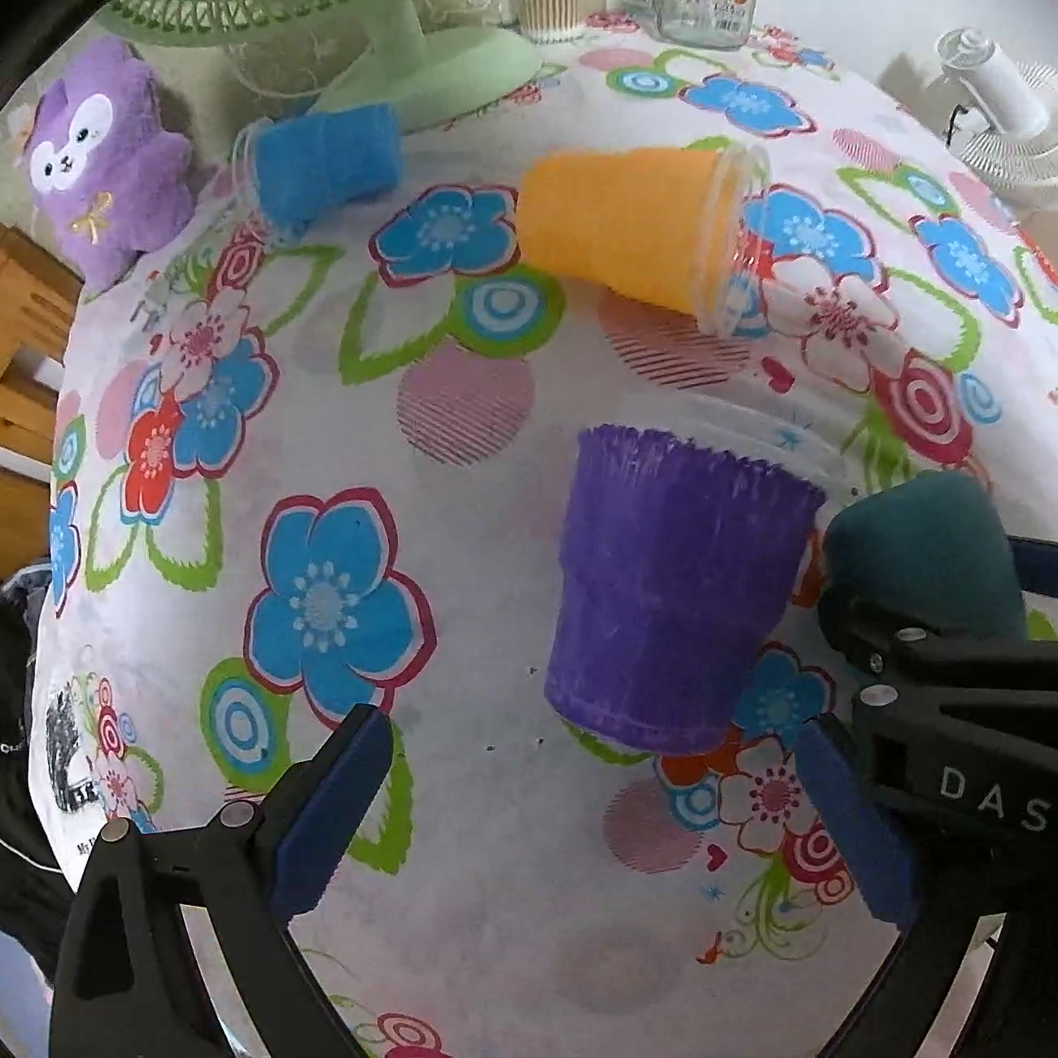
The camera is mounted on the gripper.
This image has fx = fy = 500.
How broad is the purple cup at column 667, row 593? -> 0.056 metres
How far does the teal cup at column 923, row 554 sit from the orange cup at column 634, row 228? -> 0.132 metres
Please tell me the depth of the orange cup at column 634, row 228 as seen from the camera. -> 0.132 metres
